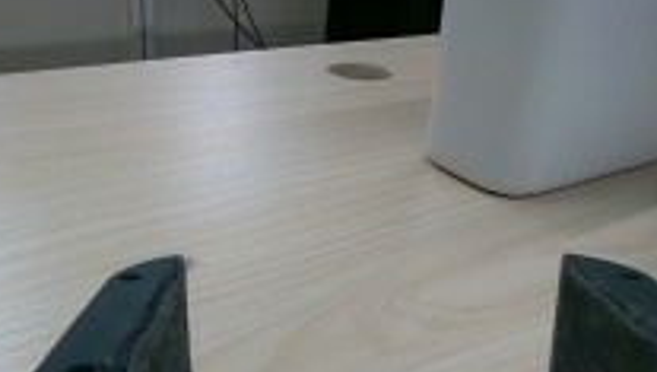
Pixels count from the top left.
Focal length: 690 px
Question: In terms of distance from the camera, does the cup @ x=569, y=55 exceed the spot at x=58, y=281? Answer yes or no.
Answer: Yes.

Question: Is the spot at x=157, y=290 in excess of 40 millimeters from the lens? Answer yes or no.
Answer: Yes.

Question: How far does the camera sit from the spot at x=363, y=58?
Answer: Around 555 millimeters.

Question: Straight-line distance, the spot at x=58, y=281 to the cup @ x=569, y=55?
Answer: Around 223 millimeters.

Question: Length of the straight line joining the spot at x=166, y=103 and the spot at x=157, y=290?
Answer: Around 339 millimeters.

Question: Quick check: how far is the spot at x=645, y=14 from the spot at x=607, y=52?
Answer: Around 25 millimeters.

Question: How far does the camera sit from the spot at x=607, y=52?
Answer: Around 312 millimeters.

